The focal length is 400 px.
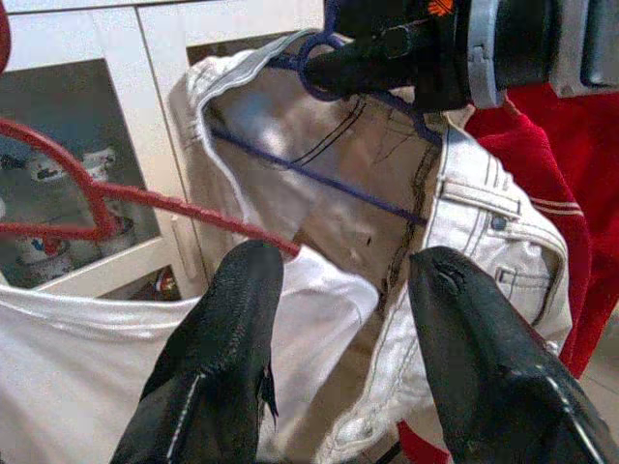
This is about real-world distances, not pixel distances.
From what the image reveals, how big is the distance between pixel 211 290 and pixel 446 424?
5.3 centimetres

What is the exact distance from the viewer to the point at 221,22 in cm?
64.5

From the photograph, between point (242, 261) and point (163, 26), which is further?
point (163, 26)

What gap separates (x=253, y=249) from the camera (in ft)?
0.31

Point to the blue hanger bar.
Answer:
[334,184]

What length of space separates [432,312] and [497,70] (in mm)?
151

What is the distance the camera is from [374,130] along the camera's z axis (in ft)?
0.95

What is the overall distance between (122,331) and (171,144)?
50.8 centimetres

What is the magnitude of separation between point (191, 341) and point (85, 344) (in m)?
0.21

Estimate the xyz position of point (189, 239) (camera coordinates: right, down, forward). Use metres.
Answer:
(-0.243, 0.014, 0.777)

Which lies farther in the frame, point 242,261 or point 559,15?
point 559,15

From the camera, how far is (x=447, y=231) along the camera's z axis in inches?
9.53

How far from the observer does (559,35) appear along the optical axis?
6.75 inches

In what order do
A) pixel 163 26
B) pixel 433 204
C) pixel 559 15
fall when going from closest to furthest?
pixel 559 15, pixel 433 204, pixel 163 26

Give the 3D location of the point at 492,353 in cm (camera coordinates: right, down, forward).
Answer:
(2.8, 1.9, 6.2)

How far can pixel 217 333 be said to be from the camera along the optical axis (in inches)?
2.56

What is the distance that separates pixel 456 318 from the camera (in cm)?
7.2

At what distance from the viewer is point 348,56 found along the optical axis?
228 millimetres
